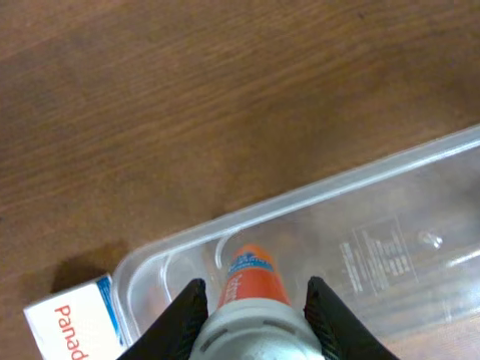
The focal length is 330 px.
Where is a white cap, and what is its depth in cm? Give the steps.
Pixel: (256, 330)
Endpoints: (201, 329), (310, 329)
Span in pixels = 310 - 201 = 109 px
Actual span ≈ 2.5 cm
Depth = focal length * actual span / span in pixels = 330 * 2.5 / 109 = 7.6 cm
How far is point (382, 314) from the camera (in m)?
0.220
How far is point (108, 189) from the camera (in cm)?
23.0
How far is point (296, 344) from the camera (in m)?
0.072
